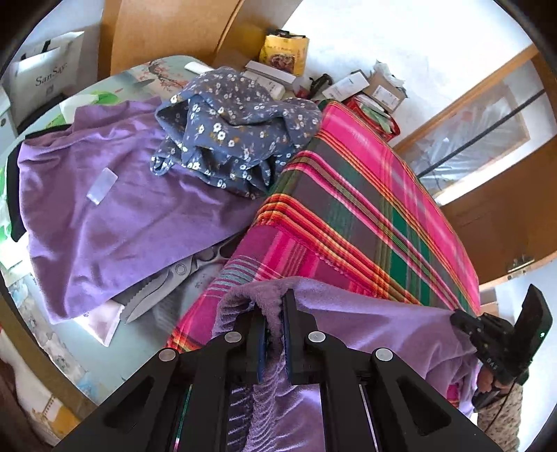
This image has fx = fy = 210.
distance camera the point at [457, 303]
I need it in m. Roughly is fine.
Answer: 0.32 meters or so.
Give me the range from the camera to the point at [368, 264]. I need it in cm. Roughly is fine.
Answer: About 20 centimeters from the camera.
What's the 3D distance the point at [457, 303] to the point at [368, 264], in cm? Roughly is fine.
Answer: About 33 centimeters apart.
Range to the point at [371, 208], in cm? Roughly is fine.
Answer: Estimated at 24 centimeters.
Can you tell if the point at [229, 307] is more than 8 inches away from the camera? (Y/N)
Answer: N
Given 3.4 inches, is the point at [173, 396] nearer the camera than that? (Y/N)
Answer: Y
